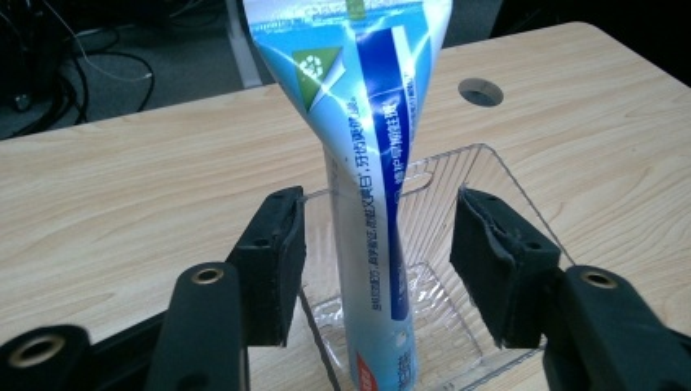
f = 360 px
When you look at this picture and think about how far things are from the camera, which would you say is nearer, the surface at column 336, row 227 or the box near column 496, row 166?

Should be the surface at column 336, row 227.

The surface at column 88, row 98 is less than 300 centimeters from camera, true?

yes

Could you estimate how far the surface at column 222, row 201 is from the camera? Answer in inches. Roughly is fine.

That's 11 inches.

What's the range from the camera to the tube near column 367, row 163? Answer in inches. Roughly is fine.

4 inches.

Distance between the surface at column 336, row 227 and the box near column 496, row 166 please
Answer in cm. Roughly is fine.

~9 centimeters

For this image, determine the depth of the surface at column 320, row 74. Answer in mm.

About 97 millimeters.

